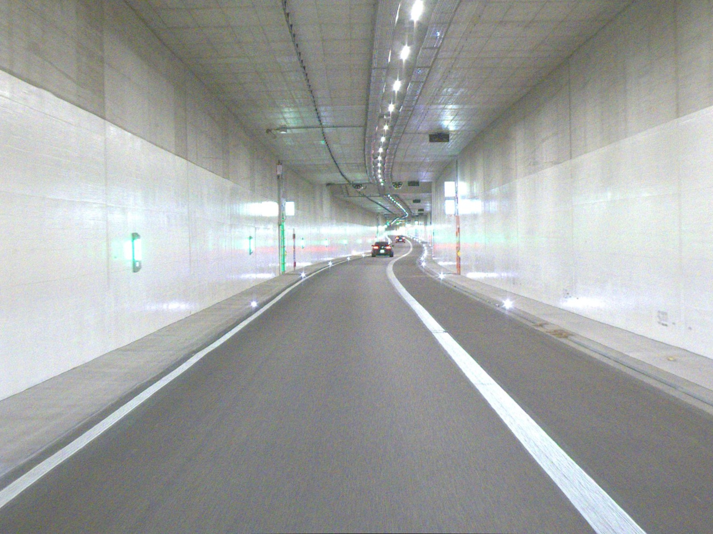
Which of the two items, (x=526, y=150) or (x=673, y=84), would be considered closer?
(x=673, y=84)

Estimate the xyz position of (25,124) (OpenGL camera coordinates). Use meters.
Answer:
(-3.16, 1.35, -14.61)

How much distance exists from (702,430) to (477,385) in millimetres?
3913

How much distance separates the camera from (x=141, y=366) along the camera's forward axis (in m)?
17.3

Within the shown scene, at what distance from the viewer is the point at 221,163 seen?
33957mm

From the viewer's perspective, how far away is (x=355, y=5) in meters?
23.0

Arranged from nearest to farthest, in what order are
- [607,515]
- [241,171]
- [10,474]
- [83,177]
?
1. [607,515]
2. [10,474]
3. [83,177]
4. [241,171]

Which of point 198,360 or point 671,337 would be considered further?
point 671,337

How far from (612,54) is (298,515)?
63.2ft

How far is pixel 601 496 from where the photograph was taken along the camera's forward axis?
8.96m

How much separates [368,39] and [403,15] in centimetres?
404

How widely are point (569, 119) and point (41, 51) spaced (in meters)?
18.6

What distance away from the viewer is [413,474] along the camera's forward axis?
31.7 ft

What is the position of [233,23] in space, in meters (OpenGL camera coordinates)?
(-1.97, 3.89, -24.50)

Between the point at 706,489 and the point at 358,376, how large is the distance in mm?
7560

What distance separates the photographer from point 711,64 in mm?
18671

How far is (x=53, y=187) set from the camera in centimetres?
1577

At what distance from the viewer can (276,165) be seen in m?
55.4

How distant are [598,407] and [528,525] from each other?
5762 mm

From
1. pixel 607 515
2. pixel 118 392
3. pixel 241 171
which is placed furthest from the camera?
pixel 241 171

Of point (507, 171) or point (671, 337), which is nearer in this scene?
point (671, 337)

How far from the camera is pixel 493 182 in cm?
5171

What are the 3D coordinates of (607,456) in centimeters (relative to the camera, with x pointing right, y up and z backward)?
(175, -132, -1063)
